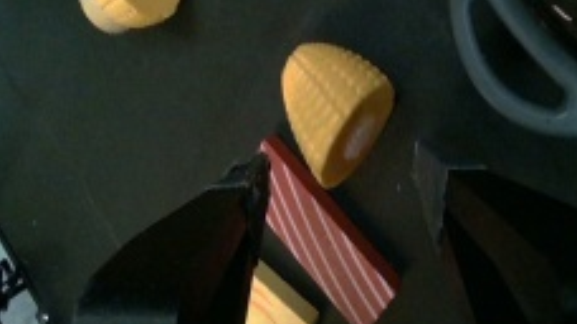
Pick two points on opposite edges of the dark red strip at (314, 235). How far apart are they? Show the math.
Actual size: about 2.8 cm
Opposite edges: (292, 255), (342, 213)
Size in pixels = sqrt((342 - 292)^2 + (255 - 213)^2) = 65 px
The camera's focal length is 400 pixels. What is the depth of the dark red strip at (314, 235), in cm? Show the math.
Distance = focal length * actual size / size in pixels = 400 * 2.8 / 65 = 17.2 cm
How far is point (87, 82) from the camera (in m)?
0.243
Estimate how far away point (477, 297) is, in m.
0.110
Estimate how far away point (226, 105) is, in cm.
20.1
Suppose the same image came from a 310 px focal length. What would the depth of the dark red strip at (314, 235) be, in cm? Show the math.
Distance = focal length * actual size / size in pixels = 310 * 2.8 / 65 = 13.4 cm
